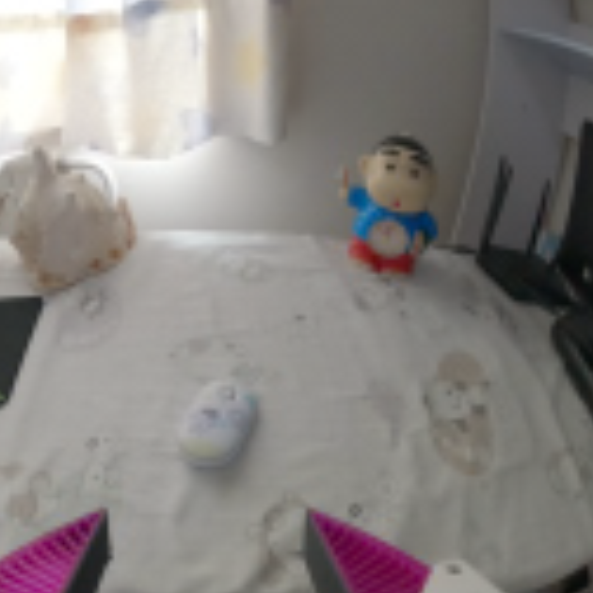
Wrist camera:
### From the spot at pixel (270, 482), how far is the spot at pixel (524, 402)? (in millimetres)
Roughly 371 millimetres.

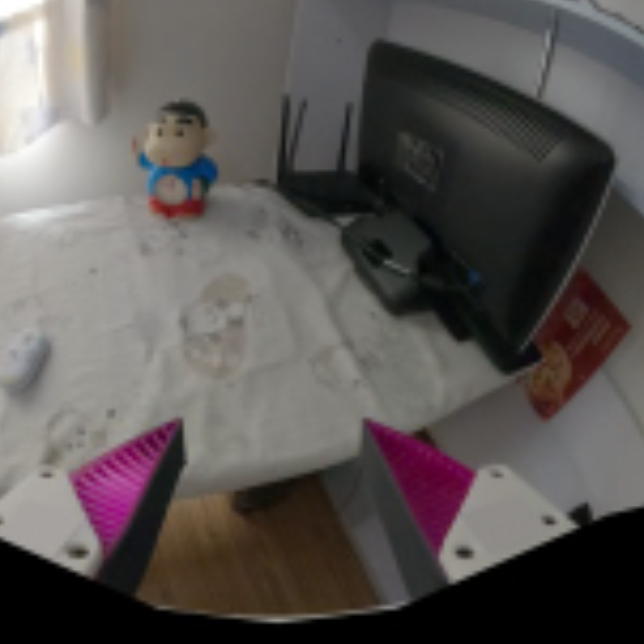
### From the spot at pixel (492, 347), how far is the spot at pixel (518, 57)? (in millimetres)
Roughly 583 millimetres.

